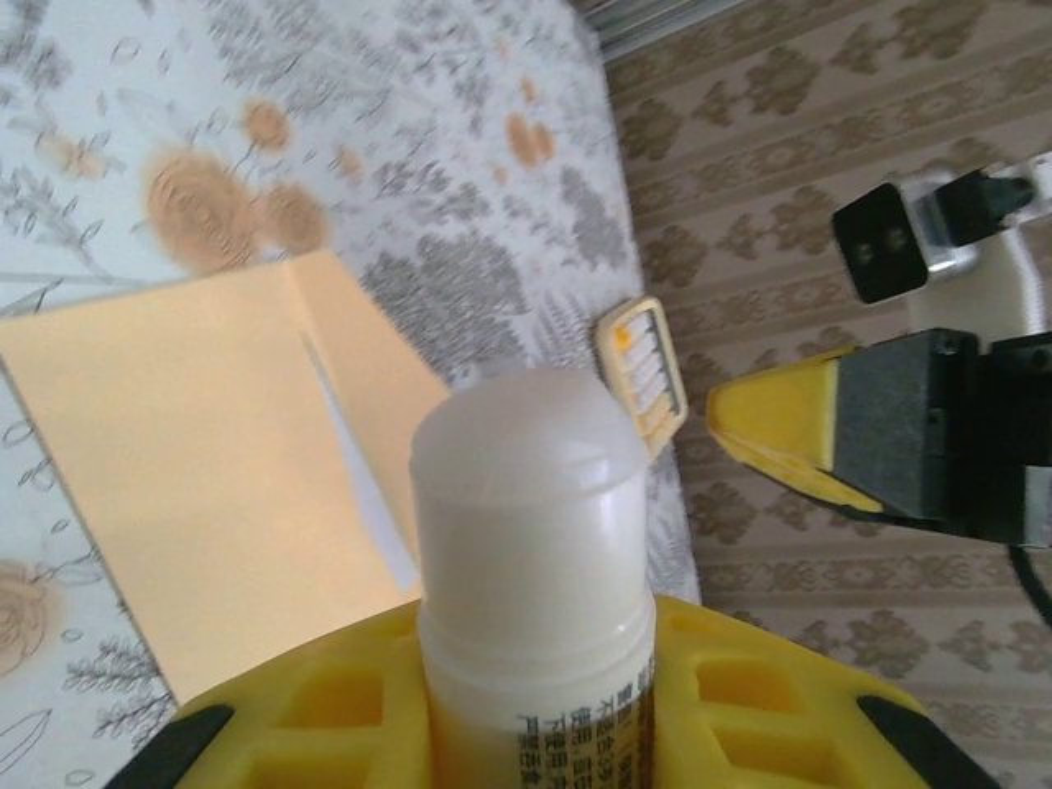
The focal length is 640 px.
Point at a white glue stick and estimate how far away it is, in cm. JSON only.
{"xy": [535, 628], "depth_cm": 5.5}
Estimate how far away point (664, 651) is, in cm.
7.3
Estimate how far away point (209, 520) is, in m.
0.211
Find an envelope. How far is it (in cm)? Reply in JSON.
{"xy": [191, 403], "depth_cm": 21.3}
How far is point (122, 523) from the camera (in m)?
0.188
